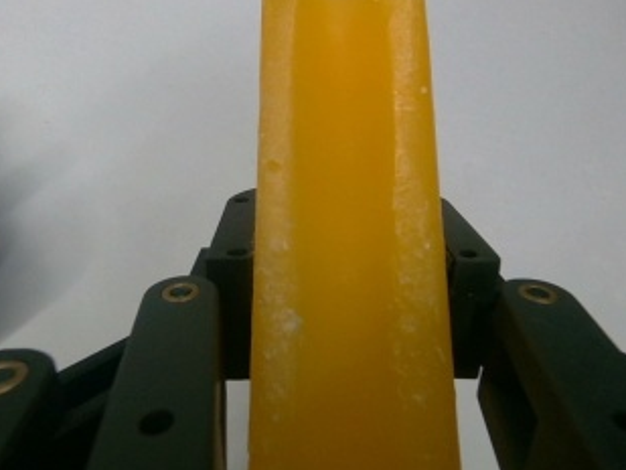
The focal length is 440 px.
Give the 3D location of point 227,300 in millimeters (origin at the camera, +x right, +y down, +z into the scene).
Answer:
(-16, 13, 84)

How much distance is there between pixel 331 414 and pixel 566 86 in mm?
268

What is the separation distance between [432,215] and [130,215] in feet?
0.568

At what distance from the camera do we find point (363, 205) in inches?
2.96

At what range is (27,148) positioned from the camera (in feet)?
0.710

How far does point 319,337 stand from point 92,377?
0.037 m

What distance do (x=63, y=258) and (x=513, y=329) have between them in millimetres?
197

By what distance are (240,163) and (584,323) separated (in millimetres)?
182

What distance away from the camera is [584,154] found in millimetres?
246

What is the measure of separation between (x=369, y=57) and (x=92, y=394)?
0.247 feet

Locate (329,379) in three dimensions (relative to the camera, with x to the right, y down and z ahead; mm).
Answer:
(2, 23, 68)

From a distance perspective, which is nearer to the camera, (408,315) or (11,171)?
(408,315)

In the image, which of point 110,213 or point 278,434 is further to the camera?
point 110,213

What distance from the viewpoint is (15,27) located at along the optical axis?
0.237 meters

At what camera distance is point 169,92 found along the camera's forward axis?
0.234 metres

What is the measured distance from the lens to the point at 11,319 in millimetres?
191

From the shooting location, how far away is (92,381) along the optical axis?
0.070 m

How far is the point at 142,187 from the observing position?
0.216 metres

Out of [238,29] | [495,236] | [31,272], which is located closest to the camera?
[31,272]

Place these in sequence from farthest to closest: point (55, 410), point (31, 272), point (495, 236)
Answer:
point (495, 236), point (31, 272), point (55, 410)

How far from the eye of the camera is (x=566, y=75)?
26.2 centimetres

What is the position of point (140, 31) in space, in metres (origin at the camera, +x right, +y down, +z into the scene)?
(-0.097, -0.115, 0.245)

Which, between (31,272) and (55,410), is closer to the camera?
(55,410)
